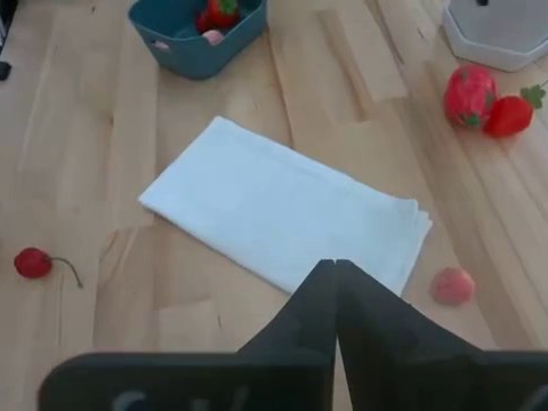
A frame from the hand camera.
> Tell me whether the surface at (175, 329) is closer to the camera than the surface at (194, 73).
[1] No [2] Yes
[2] Yes
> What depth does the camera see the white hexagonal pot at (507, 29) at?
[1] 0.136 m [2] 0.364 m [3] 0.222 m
[2] 0.364 m
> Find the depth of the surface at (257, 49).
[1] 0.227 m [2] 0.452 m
[2] 0.452 m
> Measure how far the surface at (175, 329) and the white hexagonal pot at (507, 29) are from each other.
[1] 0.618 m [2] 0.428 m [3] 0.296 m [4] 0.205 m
[2] 0.428 m
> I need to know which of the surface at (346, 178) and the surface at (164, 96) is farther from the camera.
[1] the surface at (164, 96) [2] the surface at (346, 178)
[1] the surface at (164, 96)
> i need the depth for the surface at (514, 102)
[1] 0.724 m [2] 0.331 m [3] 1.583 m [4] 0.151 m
[2] 0.331 m
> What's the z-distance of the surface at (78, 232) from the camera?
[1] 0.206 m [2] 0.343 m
[2] 0.343 m
